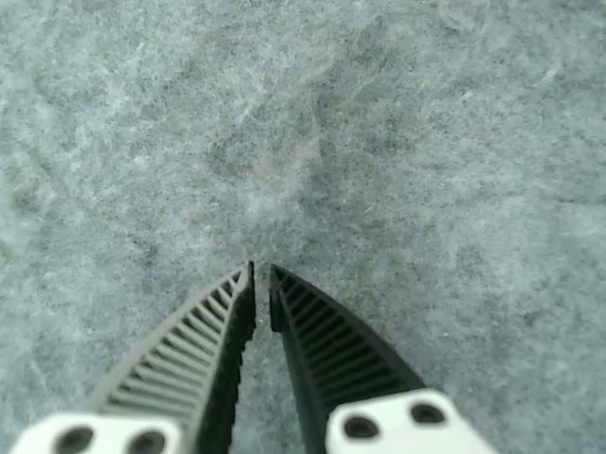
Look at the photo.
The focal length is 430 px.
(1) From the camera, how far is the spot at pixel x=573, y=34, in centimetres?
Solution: 16.0 centimetres.
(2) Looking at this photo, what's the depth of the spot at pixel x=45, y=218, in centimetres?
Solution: Close to 14.4 centimetres.
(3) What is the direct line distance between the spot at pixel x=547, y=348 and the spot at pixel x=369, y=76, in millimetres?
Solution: 110 millimetres
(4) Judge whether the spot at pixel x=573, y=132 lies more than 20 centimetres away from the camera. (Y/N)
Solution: N.
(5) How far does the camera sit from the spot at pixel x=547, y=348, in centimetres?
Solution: 13.7 centimetres.
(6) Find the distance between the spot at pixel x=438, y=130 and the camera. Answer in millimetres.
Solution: 151 millimetres from the camera.
